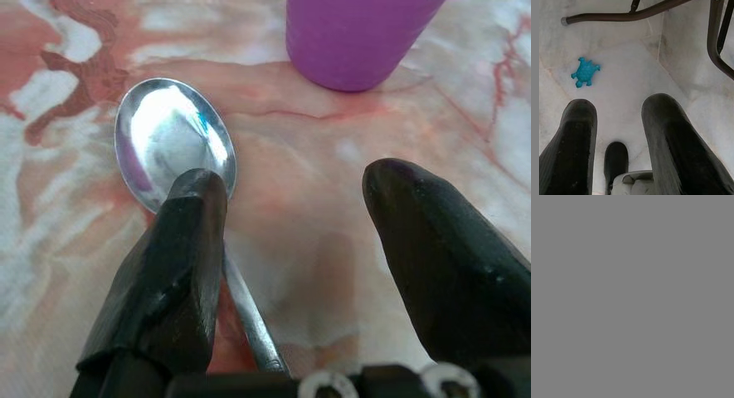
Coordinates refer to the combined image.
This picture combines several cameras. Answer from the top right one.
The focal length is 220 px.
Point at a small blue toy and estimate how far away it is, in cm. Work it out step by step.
Position in the image: (585, 72)
Edges: (578, 87), (591, 60)
Span in pixels = √((591 - 578)² + (87 - 60)²) = 30 px
Actual span ≈ 9.1 cm
Distance from the camera = focal length × actual span / span in pixels = 220 × 9.1 / 30 = 66.7 cm
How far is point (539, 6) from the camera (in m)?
0.689
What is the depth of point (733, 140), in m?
0.690
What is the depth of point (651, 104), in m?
0.097
